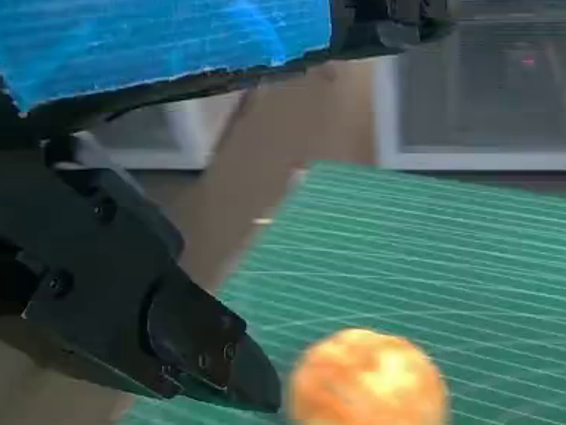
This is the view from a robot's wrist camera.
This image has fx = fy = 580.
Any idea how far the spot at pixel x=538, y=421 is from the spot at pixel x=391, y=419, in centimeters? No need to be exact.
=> 9 centimeters.
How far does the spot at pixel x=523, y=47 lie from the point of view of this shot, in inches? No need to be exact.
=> 53 inches.
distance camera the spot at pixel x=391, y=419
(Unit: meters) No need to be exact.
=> 0.26 meters.
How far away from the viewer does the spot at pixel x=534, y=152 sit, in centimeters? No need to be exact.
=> 143 centimeters.
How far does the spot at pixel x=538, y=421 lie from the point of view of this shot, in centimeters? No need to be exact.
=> 29 centimeters.
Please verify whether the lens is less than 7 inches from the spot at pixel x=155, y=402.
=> No.
